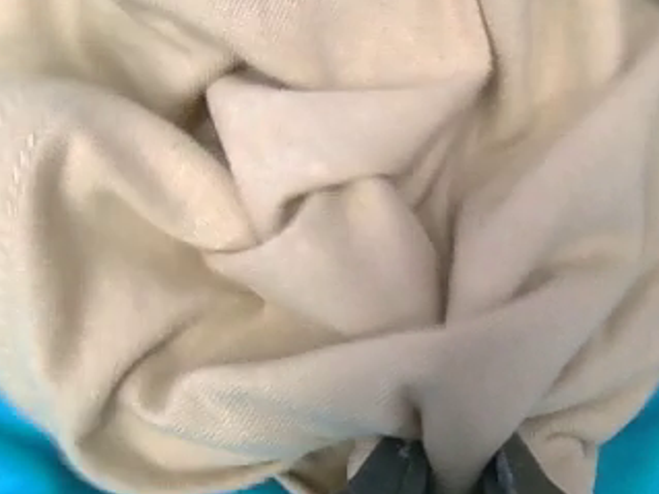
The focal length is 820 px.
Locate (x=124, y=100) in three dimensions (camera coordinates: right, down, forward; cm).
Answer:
(-3.3, -2.4, 14.5)

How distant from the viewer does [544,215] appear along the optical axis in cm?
12.6

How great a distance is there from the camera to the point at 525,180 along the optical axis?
12.9cm

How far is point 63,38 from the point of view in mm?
158

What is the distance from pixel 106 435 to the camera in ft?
0.46

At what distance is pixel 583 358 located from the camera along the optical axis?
134 mm

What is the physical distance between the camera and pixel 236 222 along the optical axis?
0.444 ft

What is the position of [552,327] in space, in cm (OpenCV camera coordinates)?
(3.4, 1.2, 12.0)

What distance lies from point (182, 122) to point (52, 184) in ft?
0.10

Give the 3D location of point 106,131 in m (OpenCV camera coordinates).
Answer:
(-0.035, -0.018, 0.139)

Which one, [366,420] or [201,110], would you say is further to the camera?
[201,110]

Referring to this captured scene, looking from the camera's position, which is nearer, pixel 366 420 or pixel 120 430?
pixel 366 420

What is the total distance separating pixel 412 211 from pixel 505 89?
26 mm

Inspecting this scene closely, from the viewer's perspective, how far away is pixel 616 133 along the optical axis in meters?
0.13

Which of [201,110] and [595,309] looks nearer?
[595,309]

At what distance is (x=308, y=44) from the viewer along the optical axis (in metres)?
0.14

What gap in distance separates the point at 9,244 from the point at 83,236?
1.1 cm

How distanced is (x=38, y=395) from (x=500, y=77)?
94 millimetres

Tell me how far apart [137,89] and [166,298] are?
1.67 inches

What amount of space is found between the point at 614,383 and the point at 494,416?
0.03 meters

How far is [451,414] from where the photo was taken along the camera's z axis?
4.56 inches
